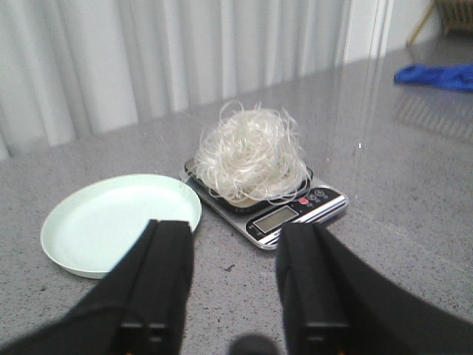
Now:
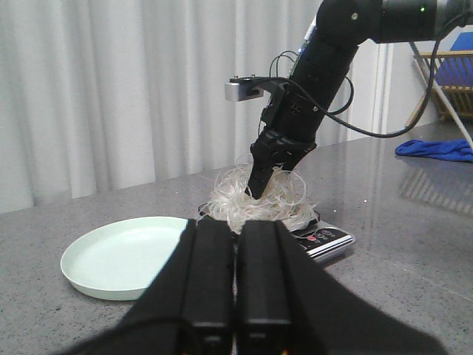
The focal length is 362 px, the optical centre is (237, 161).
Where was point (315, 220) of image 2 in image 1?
[308, 179]
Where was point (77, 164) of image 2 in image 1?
[50, 110]
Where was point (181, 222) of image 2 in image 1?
[166, 182]
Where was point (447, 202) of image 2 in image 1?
[444, 146]
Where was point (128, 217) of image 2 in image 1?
[111, 170]
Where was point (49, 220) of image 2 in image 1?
[27, 175]
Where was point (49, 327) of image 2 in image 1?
[36, 313]
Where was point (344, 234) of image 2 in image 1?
[337, 194]
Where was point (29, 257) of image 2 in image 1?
[8, 224]
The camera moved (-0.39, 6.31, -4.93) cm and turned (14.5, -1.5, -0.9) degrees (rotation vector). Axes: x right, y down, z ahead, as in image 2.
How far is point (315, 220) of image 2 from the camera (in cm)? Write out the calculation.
Same point in image 1: (308, 179)
Lens distortion: small
Without the rotation = (308, 179) rotated by (-14.5, 1.5, 0.9) degrees = (320, 276)
Parallax in y = 276 - 220 = 56 px
Pixels from centre = 276 - 161 = 115 px
Depth = (focal length × move down - pixels from centre × move ahead) / parallax = (362 × 6.31 - 115 × (-4.93)) / 56 = (2284.22 - (-566.95)) / 56 = 2851.17 / 56 = 50.9 cm
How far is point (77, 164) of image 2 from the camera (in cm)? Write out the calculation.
Same point in image 1: (50, 110)
Lens distortion: small
Without the rotation = (50, 110) rotated by (-14.5, 1.5, 0.9) degrees = (63, 199)
Parallax in y = 199 - 164 = 35 px
Pixels from centre = 199 - 161 = 38 px
Depth = (focal length × move down - pixels from centre × move ahead) / parallax = (362 × 6.31 - 38 × (-4.93)) / 35 = (2284.22 - (-187.34)) / 35 = 2471.56 / 35 = 70.6 cm
